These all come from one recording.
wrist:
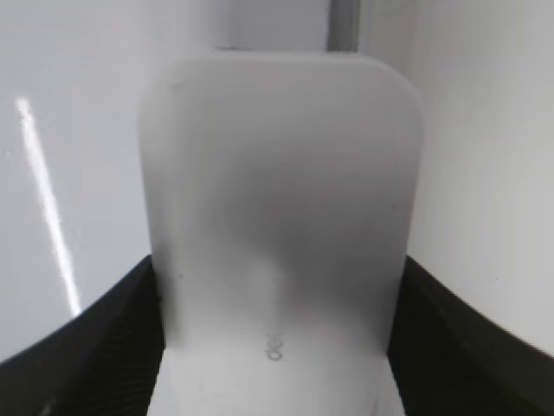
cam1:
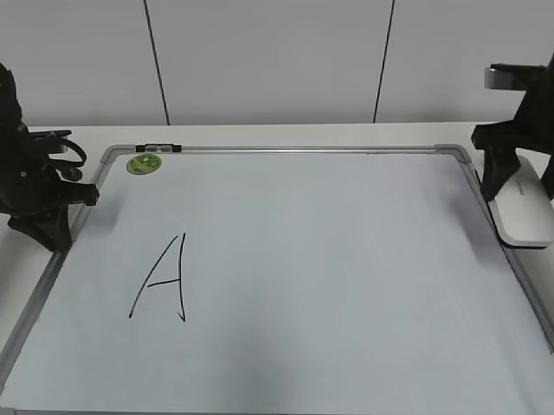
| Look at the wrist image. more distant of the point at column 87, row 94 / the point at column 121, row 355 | the point at column 87, row 94 |
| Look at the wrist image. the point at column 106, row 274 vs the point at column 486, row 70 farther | the point at column 106, row 274 |
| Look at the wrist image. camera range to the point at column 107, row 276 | 24.4 centimetres |
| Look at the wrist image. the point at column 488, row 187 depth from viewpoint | 21.8 centimetres |
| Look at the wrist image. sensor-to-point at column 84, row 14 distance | 19.7 centimetres |
